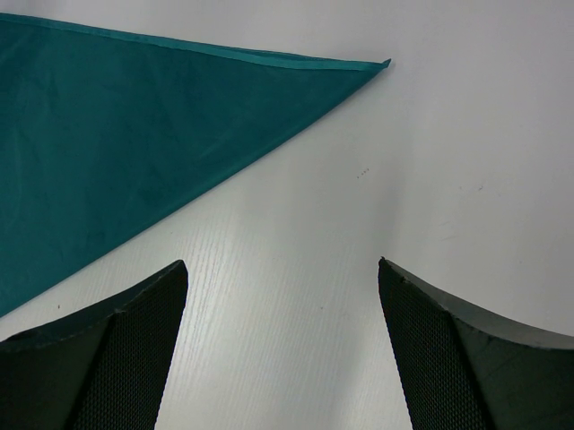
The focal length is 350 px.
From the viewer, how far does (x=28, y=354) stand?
0.190 feet

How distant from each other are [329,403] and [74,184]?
345mm

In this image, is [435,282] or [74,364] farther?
[435,282]

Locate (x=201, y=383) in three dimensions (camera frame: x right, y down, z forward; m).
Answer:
(-0.082, 0.163, 0.339)

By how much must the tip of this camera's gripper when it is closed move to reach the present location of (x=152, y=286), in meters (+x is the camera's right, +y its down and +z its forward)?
(-0.041, 0.002, -0.036)

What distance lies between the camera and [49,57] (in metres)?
0.399

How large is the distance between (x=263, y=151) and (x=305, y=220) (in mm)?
81

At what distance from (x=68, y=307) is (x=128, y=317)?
1.105 feet

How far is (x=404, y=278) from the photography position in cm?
11.8

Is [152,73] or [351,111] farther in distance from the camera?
[152,73]

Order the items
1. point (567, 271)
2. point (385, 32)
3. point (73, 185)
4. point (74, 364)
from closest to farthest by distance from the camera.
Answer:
point (74, 364) → point (567, 271) → point (385, 32) → point (73, 185)

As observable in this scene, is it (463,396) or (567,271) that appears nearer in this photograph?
(463,396)

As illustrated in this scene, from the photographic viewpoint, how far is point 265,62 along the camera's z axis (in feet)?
1.182

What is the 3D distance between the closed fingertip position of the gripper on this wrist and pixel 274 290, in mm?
195

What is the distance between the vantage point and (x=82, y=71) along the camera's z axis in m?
0.391

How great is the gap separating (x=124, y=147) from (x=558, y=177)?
42.5 centimetres

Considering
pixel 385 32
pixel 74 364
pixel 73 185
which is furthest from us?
pixel 73 185

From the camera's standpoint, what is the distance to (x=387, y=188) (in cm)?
33.2

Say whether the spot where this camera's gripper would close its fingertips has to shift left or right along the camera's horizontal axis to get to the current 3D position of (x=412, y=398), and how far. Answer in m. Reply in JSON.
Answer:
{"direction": "right", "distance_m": 0.043}

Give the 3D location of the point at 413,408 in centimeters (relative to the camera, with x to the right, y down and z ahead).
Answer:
(4.1, 6.1, 11.1)

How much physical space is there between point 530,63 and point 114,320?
400 millimetres

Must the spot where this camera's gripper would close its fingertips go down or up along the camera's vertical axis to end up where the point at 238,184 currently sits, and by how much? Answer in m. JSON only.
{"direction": "up", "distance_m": 0.053}

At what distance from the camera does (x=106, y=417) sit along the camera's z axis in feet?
0.270

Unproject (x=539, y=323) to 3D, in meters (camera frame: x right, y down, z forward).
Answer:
(0.222, 0.094, 0.303)

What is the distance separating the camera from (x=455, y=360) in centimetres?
8.2

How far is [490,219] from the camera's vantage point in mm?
317

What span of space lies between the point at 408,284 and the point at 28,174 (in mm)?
432
